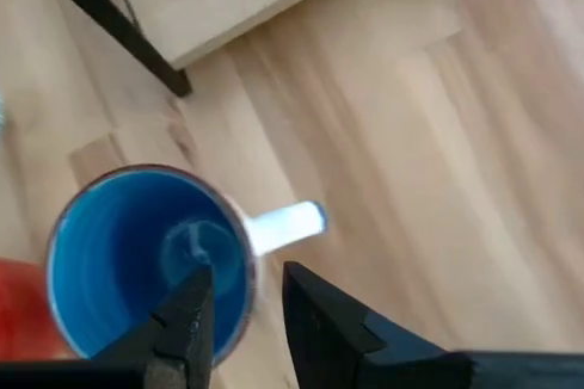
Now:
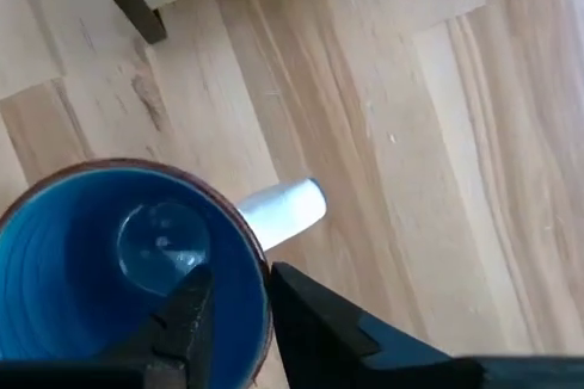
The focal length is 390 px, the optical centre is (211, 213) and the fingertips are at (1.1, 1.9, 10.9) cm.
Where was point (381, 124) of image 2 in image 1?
[382, 140]
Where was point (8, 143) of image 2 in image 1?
[75, 186]
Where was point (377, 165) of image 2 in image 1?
[384, 177]
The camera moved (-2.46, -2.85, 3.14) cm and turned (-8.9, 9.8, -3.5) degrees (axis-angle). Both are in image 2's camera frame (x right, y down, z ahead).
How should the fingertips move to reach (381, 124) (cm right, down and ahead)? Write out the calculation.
In image 1: (382, 140)
Lens distortion: small
Corrected for the turn = (382, 140) rotated by (8.9, -9.8, 3.5) degrees = (318, 90)
Parallax in x = 318 − 381 = -63 px
Pixels from centre = 318 − 211 = 107 px
Depth = (focal length × move right − pixels from centre × move ahead) / parallax = (390 × (-2.46) − 107 × 3.14) / (-63) = (-959.4 − 335.98) / (-63) = -1295.38 / (-63) = 20.6 cm
Right of the camera = (x − centre x) × depth / focal length = (381 − 211) × 20.6 / 390 = 9.0 cm
Down from the camera = (y − centre y) × depth / focal length = (124 − 213) × 20.6 / 390 = -4.7 cm
From the fingertips = (right, down, depth) − fingertips = (9.0, -4.7, 20.6) − (1.1, 1.9, 10.9) = (7.9, -6.6, 9.7) cm
Between the fingers? no
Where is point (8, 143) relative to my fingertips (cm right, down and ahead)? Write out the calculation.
In image 1: (75, 186)
Lens distortion: small
Corrected for the turn = (75, 186) rotated by (8.9, -9.8, 3.5) degrees = (-6, 108)
Parallax in y = 108 − 143 = -35 px
Pixels from centre = 108 − 213 = -105 px
Depth = (focal length × move down − pixels from centre × move ahead) / parallax = (390 × (-2.85) − (-105) × 3.14) / (-35) = (-1111.5 − (-329.7)) / (-35) = -781.8 / (-35) = 22.3 cm
Right of the camera = (x − centre x) × depth / focal length = (8 − 211) × 22.3 / 390 = -11.6 cm
Down from the camera = (y − centre y) × depth / focal length = (143 − 213) × 22.3 / 390 = -4.0 cm
From the fingertips = (right, down, depth) − fingertips = (-11.6, -4.0, 22.3) − (1.1, 1.9, 10.9) = (-12.7, -5.9, 11.4) cm
Between the fingers? no
